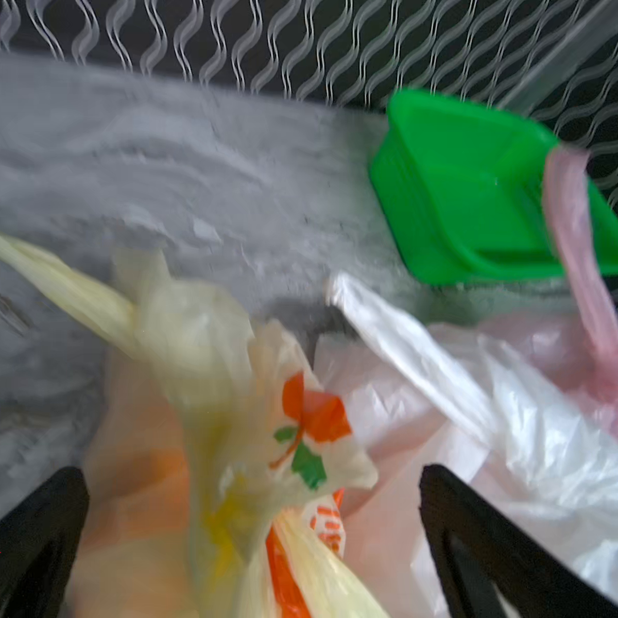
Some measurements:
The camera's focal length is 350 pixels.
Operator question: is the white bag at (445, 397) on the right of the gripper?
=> Yes
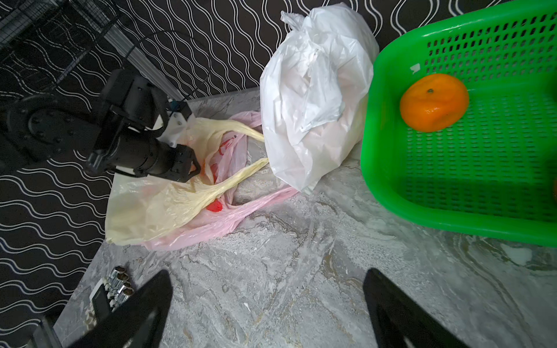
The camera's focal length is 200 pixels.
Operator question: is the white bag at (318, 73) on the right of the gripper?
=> Yes
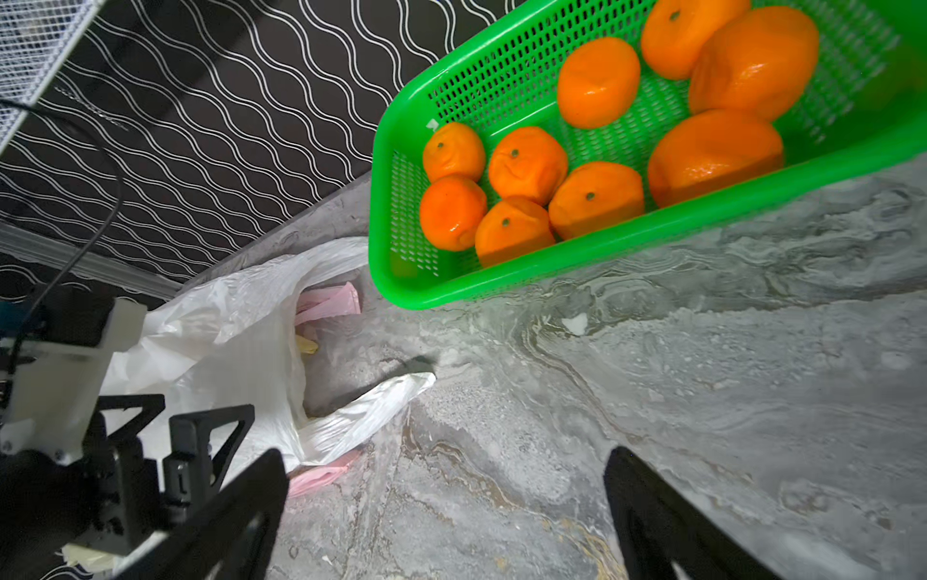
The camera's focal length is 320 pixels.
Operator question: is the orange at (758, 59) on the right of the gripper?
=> Yes
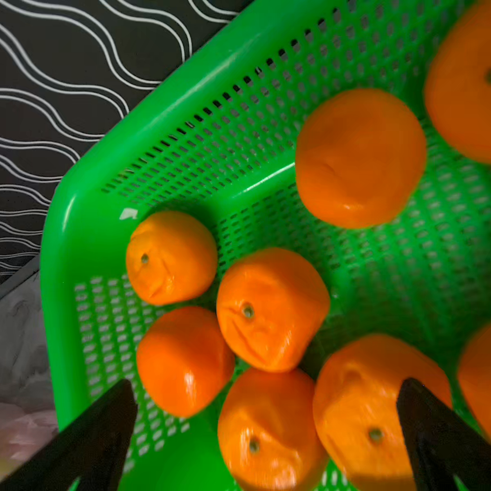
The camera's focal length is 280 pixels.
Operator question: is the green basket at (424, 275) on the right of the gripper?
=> Yes
